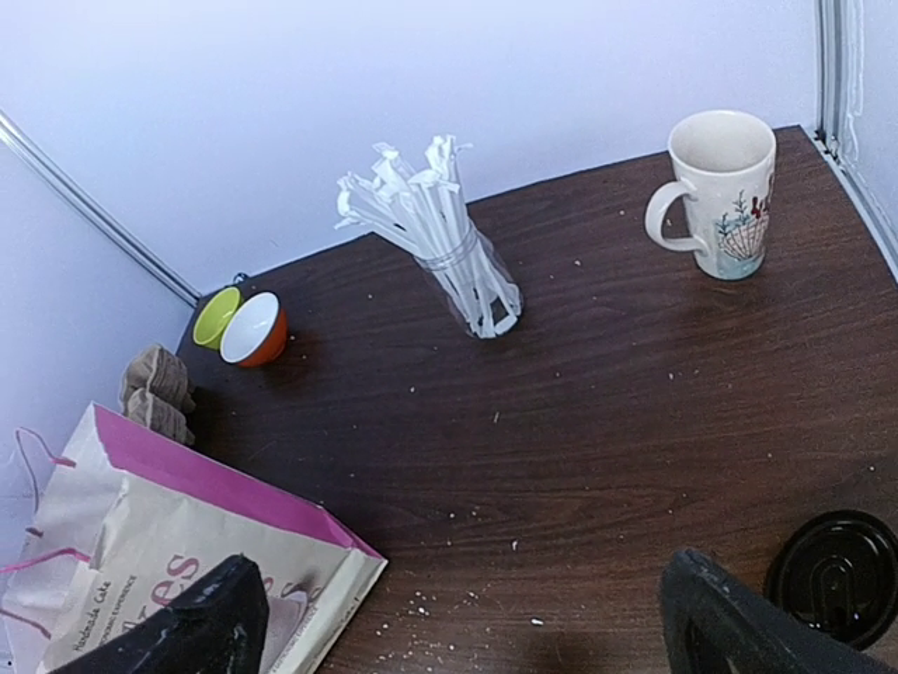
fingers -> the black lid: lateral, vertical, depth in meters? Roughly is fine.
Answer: 0.23 to the right, 0.13 down, 0.06 forward
